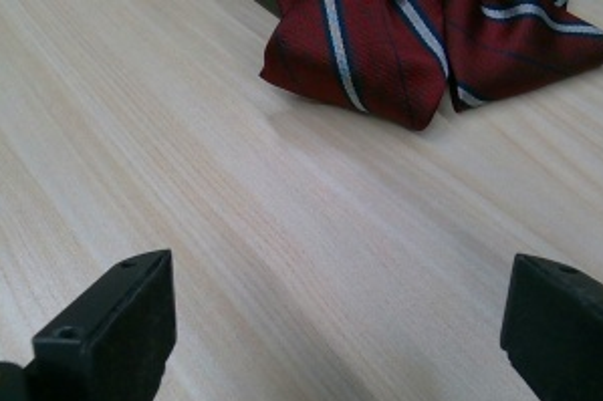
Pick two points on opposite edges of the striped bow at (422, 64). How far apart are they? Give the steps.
Actual span ≈ 12.9 cm
Edge pixels: (265, 64), (597, 64)
Span in pixels = 597 - 265 = 332 px
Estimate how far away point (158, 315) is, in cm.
8.7
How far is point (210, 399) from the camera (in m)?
0.136
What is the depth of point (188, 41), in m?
0.196
